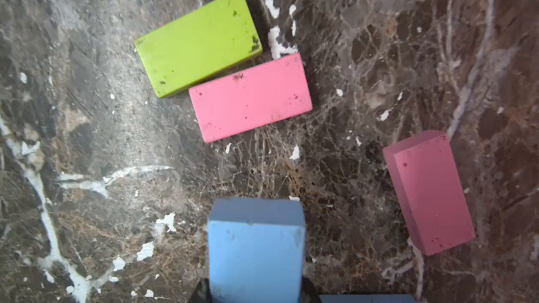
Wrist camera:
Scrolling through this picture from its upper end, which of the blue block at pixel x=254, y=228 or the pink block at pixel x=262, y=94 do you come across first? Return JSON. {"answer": "the pink block"}
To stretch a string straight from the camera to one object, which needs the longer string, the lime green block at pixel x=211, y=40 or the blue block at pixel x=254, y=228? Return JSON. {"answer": "the lime green block"}
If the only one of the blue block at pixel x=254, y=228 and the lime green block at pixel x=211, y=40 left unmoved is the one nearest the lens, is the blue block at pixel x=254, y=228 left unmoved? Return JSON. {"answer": "yes"}
